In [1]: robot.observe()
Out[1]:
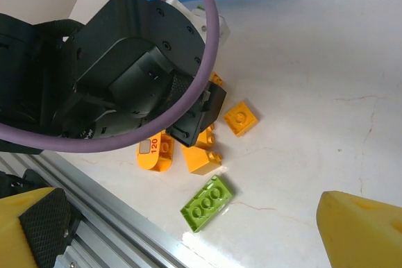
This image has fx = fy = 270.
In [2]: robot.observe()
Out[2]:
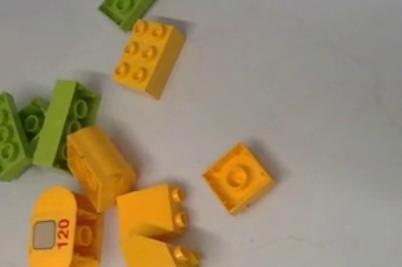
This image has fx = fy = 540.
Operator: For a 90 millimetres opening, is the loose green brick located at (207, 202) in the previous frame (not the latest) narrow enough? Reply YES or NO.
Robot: YES
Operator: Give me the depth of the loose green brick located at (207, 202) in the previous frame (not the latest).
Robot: 320 millimetres
